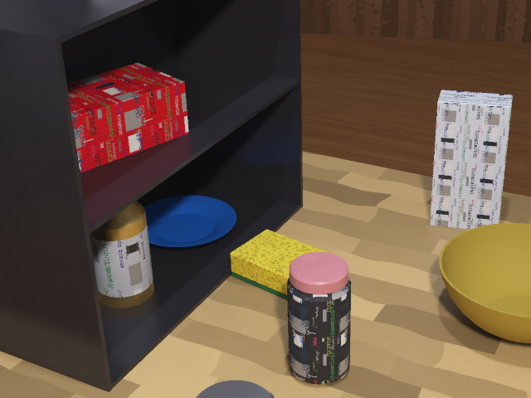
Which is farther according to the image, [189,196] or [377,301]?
[189,196]

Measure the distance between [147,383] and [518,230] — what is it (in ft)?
1.548

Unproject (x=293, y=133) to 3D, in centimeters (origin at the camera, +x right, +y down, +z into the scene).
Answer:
(3.8, -8.9, 119.3)

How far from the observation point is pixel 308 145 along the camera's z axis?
2960 mm

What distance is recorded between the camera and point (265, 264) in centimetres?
105.0

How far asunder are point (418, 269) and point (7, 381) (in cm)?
50.3

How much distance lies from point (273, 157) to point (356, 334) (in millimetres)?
337

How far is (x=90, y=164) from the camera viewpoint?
3.051 ft

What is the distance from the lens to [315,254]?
35.04 inches

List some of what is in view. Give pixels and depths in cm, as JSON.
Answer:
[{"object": "plate", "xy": [188, 220], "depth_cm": 120.0}, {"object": "bottle", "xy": [123, 259], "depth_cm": 100.0}]

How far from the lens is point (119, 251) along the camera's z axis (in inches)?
39.13

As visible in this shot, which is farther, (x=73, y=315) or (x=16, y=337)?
(x=16, y=337)

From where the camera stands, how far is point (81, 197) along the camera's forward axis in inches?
31.57

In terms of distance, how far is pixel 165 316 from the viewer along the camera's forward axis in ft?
3.322

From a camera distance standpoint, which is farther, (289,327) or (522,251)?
(522,251)

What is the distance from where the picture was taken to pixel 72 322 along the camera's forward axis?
88.6cm

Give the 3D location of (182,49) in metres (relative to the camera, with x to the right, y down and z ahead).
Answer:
(-0.115, -0.209, 1.223)

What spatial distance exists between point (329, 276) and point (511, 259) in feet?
0.995
